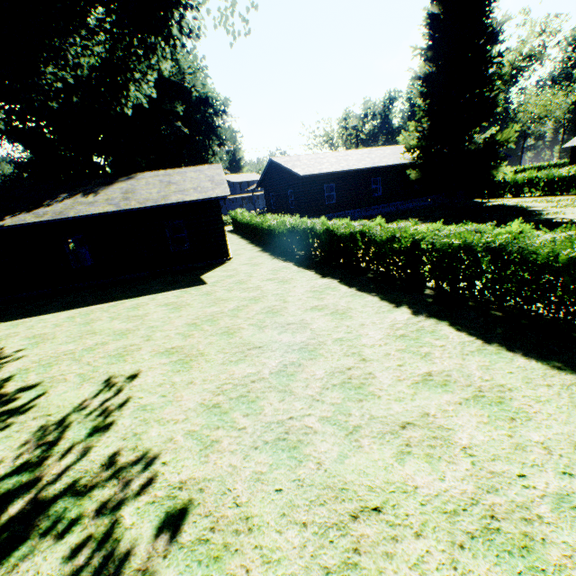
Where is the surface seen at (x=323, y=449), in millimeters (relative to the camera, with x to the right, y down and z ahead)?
(458, 2082, 3711)

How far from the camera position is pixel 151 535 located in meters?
3.00

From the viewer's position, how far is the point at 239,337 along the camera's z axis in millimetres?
7098

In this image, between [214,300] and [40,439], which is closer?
[40,439]

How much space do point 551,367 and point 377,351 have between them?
2.66 m

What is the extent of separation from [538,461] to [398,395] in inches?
66.0

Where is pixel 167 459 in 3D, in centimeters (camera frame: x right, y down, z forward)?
(-163, 232, 390)

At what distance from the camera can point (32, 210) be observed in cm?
1437

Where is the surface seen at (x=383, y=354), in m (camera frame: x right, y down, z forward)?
(1.86, 1.28, 5.58)

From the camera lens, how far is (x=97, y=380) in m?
6.11

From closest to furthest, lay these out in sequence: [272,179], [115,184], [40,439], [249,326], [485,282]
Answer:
[40,439]
[485,282]
[249,326]
[115,184]
[272,179]

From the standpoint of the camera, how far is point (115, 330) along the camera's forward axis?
8.70 meters

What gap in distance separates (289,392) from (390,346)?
2.31m

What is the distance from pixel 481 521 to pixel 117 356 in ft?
24.3

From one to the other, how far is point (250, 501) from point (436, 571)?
184cm

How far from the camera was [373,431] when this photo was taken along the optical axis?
12.7 feet

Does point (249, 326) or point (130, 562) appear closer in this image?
point (130, 562)

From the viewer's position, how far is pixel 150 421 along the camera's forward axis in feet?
15.3

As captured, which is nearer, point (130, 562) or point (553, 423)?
point (130, 562)

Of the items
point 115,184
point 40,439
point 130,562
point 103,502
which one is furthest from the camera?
point 115,184

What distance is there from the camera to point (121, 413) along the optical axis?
495 centimetres

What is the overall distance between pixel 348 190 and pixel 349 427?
24.7 metres

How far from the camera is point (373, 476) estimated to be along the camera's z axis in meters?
3.28
